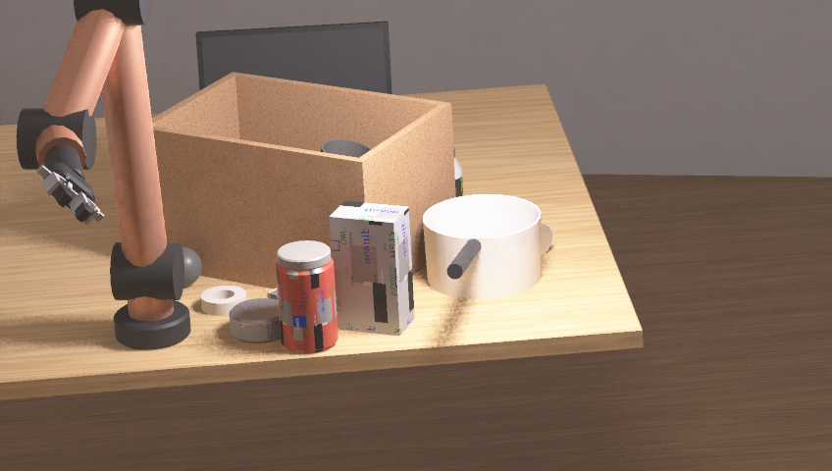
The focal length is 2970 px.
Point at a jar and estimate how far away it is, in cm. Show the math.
Pixel: (306, 296)
Opposite edges: (302, 240), (310, 352)
Size in the image = √((310 − 302)² + (352 − 240)²) = 112 px
Physical size ≈ 15.4 cm
Distance from the camera = focal length × physical size ÷ size in the image = 2970 × 15.4 ÷ 112 = 408.4 cm
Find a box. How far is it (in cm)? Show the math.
Pixel: (372, 267)
Opposite edges: (368, 203), (375, 331)
Size in the image = √((375 − 368)² + (331 − 203)²) = 128 px
Physical size ≈ 18.0 cm
Distance from the camera = focal length × physical size ÷ size in the image = 2970 × 18.0 ÷ 128 = 417.7 cm
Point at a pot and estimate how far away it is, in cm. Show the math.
Pixel: (483, 246)
Opposite edges: (425, 246), (541, 246)
Size in the image = 541 − 425 = 116 px
Physical size ≈ 16.6 cm
Distance from the camera = focal length × physical size ÷ size in the image = 2970 × 16.6 ÷ 116 = 425.0 cm
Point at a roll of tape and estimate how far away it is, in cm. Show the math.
Pixel: (222, 299)
Opposite edges: (201, 300), (244, 300)
Size in the image = 244 − 201 = 43 px
Physical size ≈ 6.1 cm
Distance from the camera = focal length × physical size ÷ size in the image = 2970 × 6.1 ÷ 43 = 421.3 cm
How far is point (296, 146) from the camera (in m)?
4.497
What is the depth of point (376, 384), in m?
5.761
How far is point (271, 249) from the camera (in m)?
4.273
